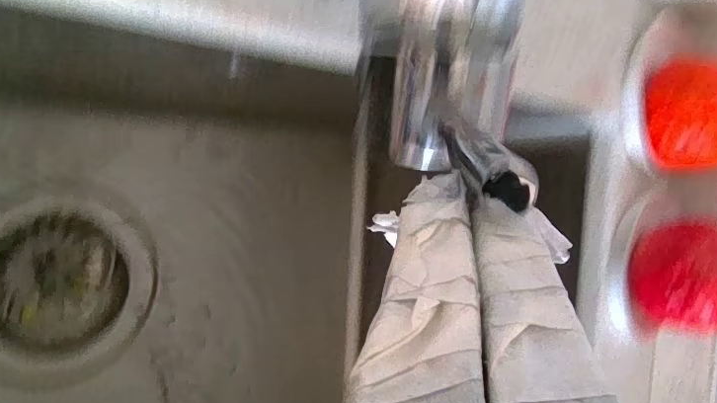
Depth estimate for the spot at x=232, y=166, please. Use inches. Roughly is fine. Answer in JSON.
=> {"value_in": 18}
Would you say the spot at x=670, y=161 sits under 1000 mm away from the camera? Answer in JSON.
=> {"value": true}
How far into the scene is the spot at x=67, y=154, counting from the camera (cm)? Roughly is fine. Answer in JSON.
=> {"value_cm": 37}
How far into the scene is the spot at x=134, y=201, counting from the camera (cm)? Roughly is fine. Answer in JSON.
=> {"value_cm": 40}
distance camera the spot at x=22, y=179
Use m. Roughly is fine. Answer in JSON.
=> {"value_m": 0.36}
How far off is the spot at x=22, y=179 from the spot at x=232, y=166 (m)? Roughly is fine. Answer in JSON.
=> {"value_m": 0.13}
